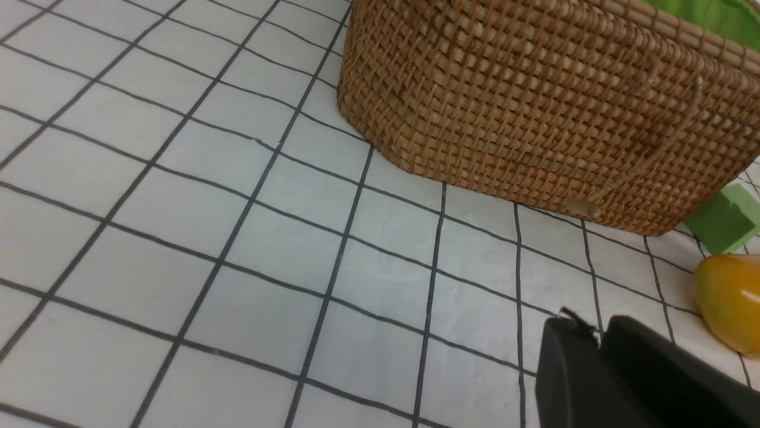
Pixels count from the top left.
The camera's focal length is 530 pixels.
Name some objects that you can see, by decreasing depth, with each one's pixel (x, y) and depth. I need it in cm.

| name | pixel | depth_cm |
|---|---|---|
| green block | [728, 220] | 35.7 |
| yellow fruit | [727, 286] | 30.0 |
| brown wicker basket | [631, 116] | 27.9 |

